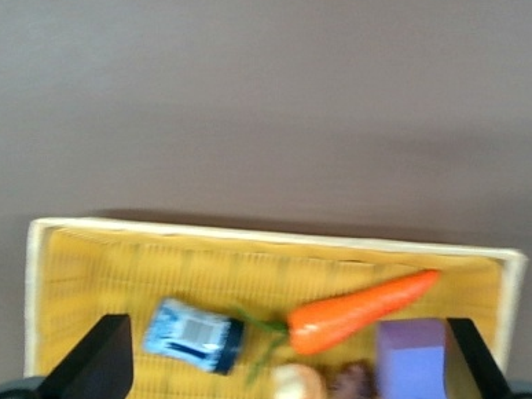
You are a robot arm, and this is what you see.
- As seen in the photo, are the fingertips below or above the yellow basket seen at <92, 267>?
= Below
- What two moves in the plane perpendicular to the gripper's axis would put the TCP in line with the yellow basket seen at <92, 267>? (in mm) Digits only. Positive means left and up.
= [194, -90]
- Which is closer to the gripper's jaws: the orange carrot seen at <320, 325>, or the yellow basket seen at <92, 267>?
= orange carrot
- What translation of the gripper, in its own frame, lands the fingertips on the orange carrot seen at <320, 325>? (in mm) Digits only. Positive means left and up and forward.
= [-6, -137, 280]
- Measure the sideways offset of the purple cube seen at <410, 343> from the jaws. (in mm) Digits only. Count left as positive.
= -82
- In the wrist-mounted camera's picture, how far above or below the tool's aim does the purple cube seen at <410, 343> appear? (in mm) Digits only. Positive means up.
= -148
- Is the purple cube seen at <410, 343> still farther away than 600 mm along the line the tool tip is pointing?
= No
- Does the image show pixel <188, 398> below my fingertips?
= Yes
